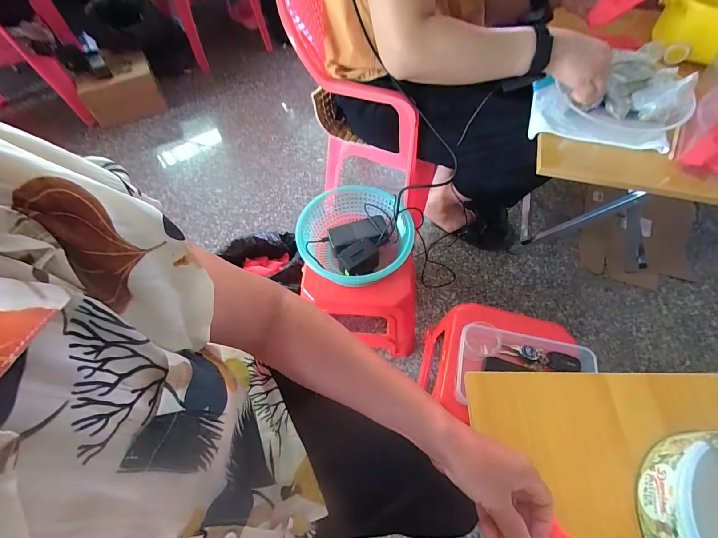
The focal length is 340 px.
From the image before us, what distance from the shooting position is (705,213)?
46.42 inches

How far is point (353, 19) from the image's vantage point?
700 mm

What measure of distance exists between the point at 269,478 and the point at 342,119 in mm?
850

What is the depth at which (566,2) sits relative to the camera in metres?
0.693

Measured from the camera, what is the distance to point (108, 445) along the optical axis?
0.189m

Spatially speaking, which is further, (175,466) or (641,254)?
(641,254)

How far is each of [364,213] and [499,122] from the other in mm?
347

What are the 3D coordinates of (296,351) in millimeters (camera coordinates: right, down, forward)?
(-62, 81, 338)

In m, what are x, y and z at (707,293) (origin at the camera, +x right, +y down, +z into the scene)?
(1.053, 0.074, 1.033)

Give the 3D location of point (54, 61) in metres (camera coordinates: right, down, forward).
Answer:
(-1.161, -0.794, 1.308)

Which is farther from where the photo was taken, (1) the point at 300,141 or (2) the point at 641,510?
(1) the point at 300,141

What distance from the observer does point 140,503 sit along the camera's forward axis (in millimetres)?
208

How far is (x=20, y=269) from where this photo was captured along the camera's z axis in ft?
0.524

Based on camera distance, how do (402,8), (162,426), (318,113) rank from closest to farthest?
(162,426) → (402,8) → (318,113)

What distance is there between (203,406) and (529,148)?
741 millimetres

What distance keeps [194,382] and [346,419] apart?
0.305 meters

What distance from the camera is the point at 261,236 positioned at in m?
0.985

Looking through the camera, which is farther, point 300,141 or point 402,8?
point 300,141

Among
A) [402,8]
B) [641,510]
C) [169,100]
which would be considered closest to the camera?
[641,510]

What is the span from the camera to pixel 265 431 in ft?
1.290

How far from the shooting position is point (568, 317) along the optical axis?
100.0 cm

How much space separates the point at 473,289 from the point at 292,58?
161.3 centimetres

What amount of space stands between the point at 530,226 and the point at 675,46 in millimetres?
573
